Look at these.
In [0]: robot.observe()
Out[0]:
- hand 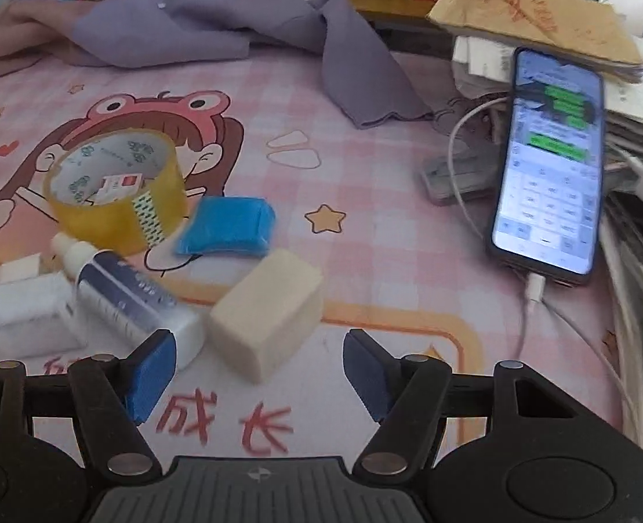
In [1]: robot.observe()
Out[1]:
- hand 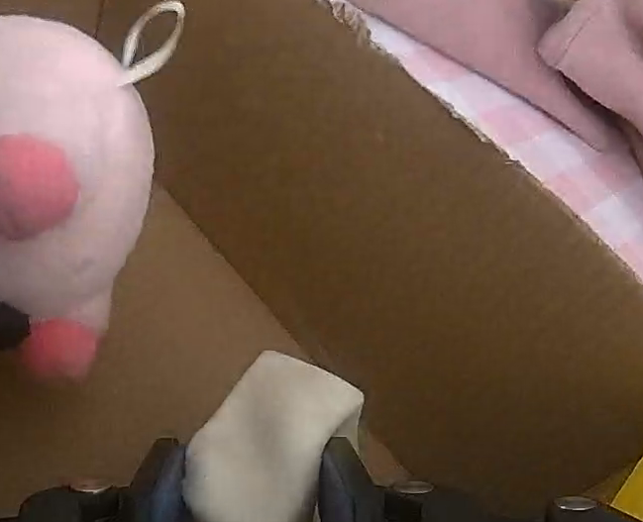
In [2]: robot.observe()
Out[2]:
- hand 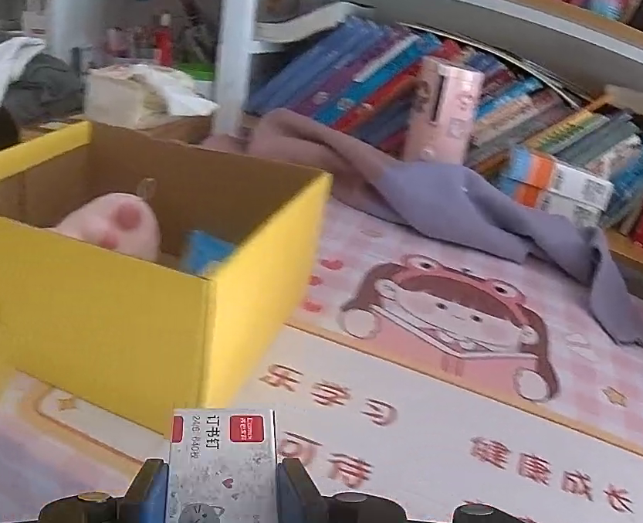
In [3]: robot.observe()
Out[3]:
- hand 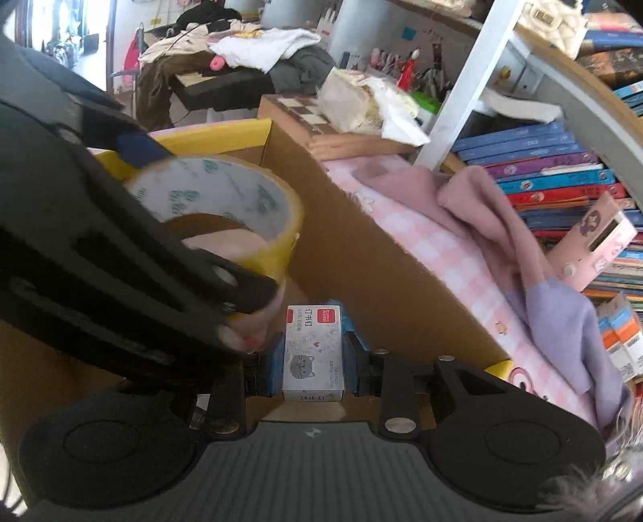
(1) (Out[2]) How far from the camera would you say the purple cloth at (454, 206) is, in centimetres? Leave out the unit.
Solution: 67.7
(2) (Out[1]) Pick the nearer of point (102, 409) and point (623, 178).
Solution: point (102, 409)
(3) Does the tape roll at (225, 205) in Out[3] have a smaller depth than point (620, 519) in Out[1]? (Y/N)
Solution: N
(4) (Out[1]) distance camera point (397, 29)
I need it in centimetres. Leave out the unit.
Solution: 41.4
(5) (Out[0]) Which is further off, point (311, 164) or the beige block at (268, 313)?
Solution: point (311, 164)
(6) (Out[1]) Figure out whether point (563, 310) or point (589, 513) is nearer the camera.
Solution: point (589, 513)
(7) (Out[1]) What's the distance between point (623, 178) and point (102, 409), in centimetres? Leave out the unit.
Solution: 33.4
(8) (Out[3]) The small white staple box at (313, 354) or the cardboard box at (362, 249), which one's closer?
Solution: small white staple box
